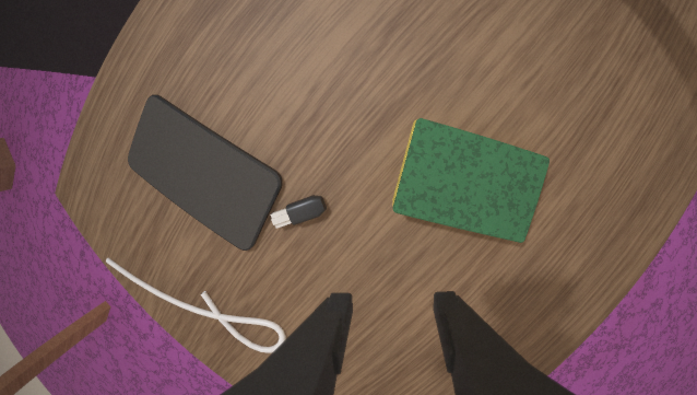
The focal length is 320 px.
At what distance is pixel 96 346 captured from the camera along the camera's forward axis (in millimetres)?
1648

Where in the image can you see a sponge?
(469, 182)

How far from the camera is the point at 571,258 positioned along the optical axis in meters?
0.231

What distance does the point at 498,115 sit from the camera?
21.7 cm

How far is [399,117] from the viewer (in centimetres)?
22.7

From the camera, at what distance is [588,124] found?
206mm

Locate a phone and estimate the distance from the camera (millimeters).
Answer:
(203, 173), 247 millimeters

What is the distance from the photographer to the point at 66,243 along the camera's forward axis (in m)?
1.486

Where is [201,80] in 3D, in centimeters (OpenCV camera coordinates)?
(-12.7, -9.6, 24.0)

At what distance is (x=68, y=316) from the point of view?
5.410 ft

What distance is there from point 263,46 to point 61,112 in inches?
78.68

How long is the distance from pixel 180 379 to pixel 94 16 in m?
1.884

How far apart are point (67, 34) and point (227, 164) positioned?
0.574m

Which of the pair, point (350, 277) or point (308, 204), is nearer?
point (308, 204)

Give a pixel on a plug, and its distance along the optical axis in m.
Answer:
(299, 211), 0.237 m

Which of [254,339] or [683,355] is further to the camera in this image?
[683,355]

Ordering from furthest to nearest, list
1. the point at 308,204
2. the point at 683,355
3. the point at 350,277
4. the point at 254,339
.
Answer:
the point at 683,355
the point at 254,339
the point at 350,277
the point at 308,204

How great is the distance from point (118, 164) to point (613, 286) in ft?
1.678

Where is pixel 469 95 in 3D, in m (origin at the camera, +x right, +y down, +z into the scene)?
(0.089, -0.076, 0.217)

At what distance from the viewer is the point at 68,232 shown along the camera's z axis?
4.798 ft
